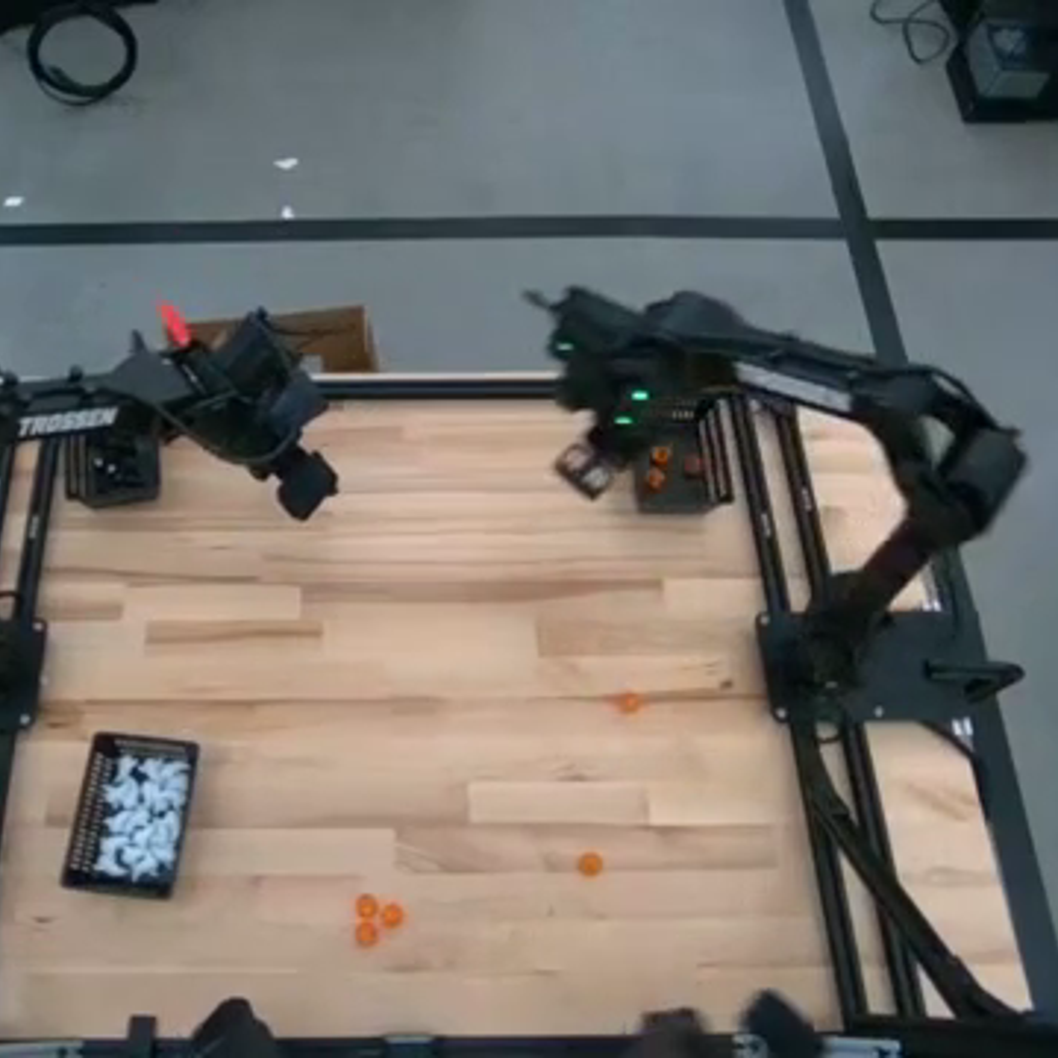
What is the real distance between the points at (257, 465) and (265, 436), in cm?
3.7
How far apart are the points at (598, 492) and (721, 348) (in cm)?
21.4
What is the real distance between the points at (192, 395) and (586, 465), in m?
0.39
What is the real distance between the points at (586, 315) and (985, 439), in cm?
33.7
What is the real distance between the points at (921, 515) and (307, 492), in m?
0.53
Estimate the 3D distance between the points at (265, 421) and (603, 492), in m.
0.34
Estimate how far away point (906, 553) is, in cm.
78.5
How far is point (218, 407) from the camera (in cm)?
86.5
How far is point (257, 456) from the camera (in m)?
0.95
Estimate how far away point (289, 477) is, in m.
0.95
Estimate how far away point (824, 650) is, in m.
0.92
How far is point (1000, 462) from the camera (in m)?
0.69
